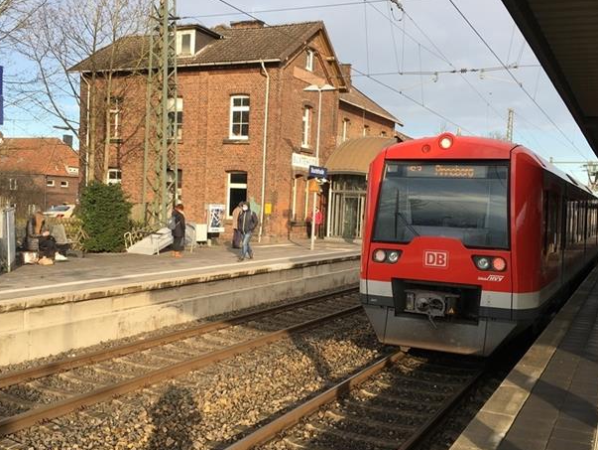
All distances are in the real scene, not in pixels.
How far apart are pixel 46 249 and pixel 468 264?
1069 cm

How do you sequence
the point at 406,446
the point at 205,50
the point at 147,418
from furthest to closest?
the point at 205,50 → the point at 147,418 → the point at 406,446

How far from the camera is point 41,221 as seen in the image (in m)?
15.3

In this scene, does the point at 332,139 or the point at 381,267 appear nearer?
the point at 381,267

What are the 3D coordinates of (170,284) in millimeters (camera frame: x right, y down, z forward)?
(-2307, 1066, 11476)

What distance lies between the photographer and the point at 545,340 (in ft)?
27.6

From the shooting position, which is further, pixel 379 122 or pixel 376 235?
pixel 379 122

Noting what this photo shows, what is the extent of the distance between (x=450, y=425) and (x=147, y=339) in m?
5.05

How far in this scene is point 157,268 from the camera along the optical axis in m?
14.5

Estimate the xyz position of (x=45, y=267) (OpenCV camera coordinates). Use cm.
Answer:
(-554, 93, 1401)

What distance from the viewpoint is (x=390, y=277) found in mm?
7895

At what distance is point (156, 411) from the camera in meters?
6.40

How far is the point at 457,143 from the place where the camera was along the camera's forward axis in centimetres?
786

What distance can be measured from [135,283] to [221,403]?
4559 mm

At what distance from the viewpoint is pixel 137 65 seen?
2721cm

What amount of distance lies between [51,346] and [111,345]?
105 cm

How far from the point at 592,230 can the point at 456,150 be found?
10.8 m

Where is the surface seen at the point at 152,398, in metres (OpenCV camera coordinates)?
(-1.59, 1.87, 6.89)

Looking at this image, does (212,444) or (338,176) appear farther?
(338,176)

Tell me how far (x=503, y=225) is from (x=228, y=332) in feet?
16.8

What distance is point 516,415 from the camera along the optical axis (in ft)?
17.0

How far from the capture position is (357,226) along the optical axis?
30187mm

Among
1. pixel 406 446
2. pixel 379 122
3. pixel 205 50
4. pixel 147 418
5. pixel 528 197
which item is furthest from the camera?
pixel 379 122
